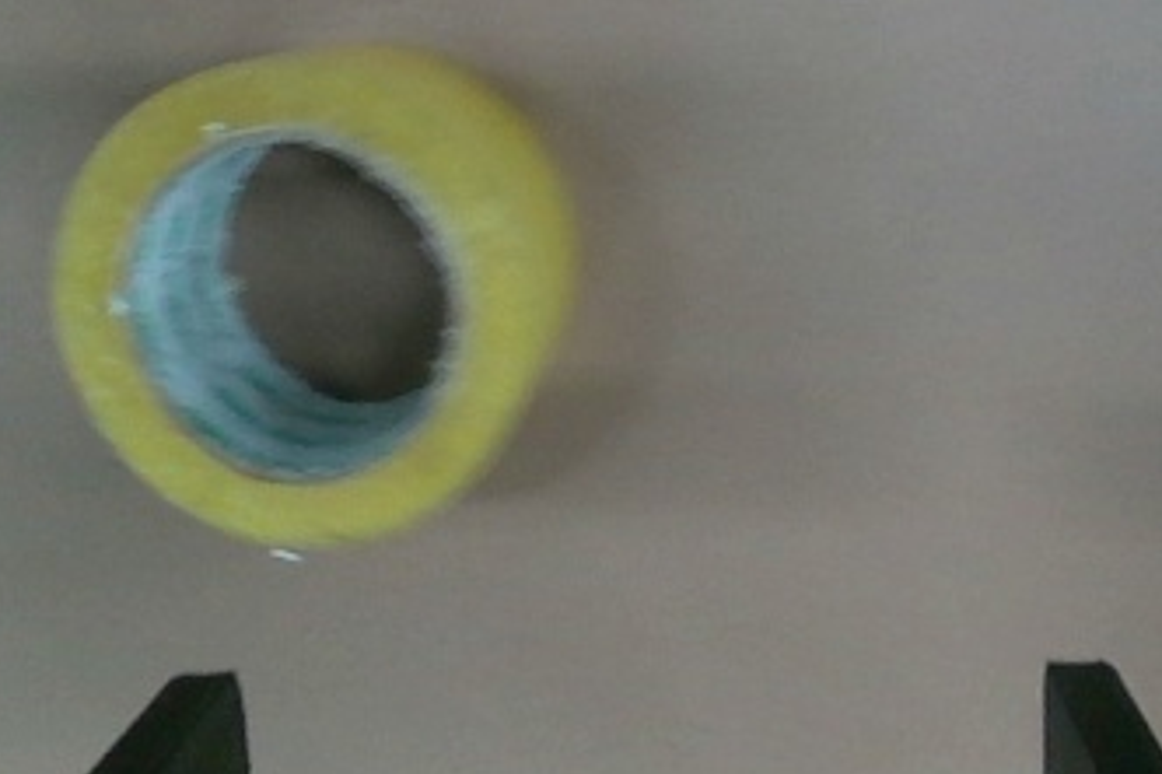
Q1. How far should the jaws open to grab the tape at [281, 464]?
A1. About 11.0 cm, judging by the image.

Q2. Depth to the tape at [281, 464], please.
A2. Somewhere near 30.2 cm.

